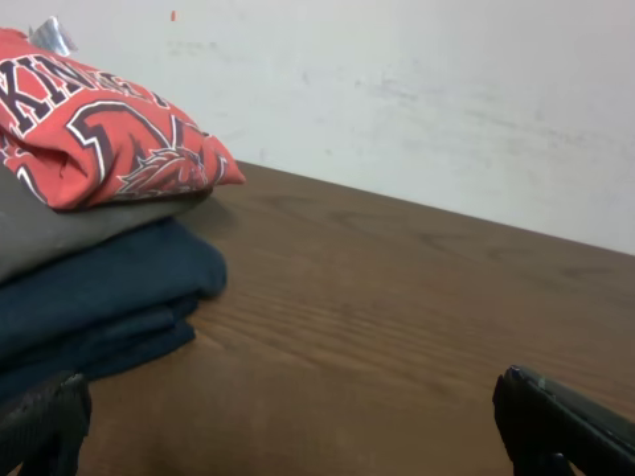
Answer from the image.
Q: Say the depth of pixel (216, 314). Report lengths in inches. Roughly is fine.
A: 13 inches
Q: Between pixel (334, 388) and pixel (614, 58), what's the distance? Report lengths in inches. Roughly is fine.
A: 21 inches
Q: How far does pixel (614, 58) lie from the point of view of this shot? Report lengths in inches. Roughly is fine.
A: 21 inches
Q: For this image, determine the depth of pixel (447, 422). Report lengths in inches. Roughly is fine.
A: 12 inches
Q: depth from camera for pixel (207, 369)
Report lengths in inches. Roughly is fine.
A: 12 inches
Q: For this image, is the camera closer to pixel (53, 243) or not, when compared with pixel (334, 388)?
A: Yes
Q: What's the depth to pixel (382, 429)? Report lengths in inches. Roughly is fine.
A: 11 inches
